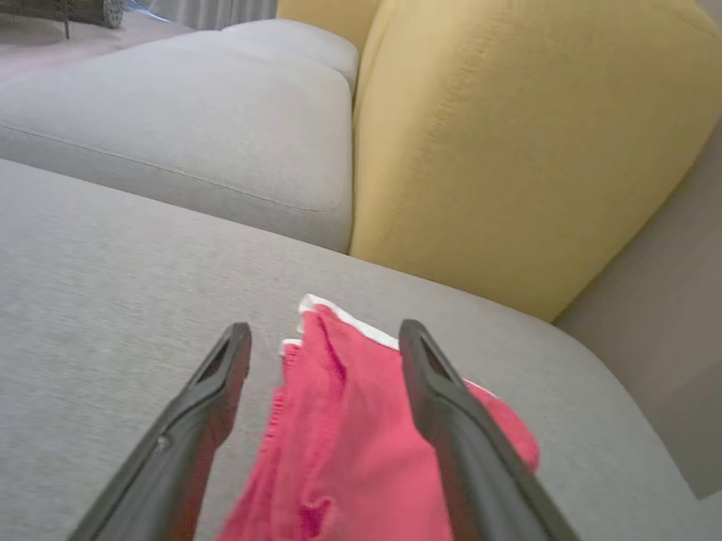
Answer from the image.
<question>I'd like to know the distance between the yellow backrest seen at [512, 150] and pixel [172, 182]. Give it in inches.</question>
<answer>16 inches.</answer>
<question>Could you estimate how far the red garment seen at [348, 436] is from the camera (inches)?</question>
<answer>6 inches.</answer>
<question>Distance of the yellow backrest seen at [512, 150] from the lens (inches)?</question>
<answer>16 inches.</answer>
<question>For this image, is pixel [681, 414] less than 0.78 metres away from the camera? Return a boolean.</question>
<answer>True</answer>
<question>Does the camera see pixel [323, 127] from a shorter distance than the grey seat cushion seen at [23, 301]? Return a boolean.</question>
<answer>False</answer>
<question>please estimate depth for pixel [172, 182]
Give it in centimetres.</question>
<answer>47 centimetres.</answer>
